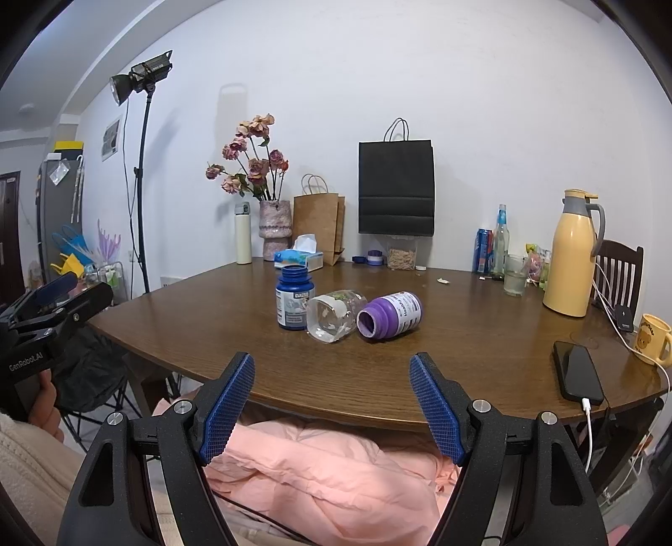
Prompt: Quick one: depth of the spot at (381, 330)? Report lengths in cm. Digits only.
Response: 36.0

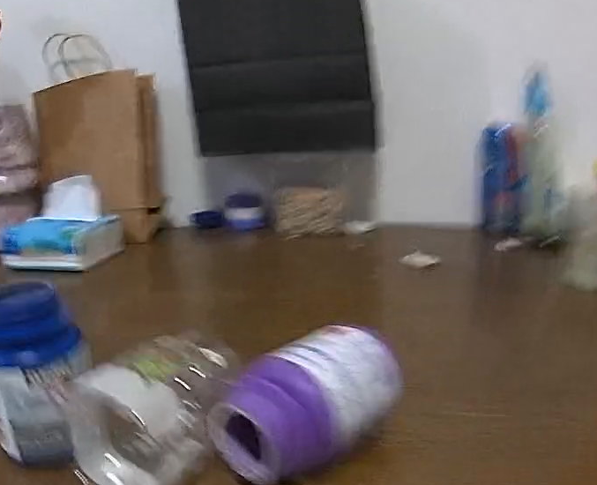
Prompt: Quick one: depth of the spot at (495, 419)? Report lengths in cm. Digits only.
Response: 33.0

